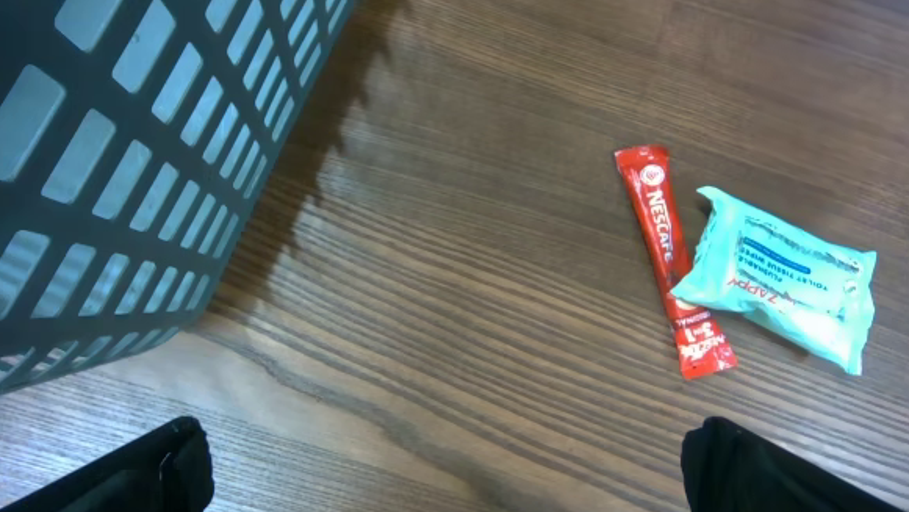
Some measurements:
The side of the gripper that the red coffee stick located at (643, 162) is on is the right.
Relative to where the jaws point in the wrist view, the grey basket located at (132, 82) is 5.5 cm up.
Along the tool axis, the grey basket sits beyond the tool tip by 8.7 cm.
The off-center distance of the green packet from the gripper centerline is 19.2 cm to the right.
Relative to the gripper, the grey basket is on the left.
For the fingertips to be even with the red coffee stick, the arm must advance 26.1 cm.
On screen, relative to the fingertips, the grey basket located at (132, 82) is higher.
